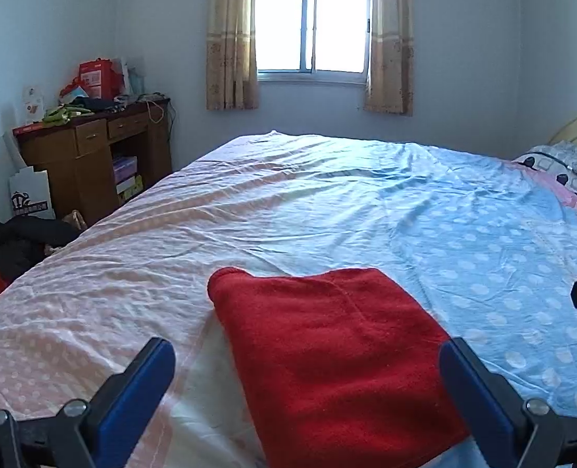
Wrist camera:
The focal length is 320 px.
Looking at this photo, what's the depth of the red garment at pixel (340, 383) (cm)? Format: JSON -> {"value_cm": 22.7}
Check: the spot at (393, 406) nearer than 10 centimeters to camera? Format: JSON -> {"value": false}
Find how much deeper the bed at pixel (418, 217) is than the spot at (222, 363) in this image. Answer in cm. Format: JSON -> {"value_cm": 35.1}
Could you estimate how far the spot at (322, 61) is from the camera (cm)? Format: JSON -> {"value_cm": 215.8}
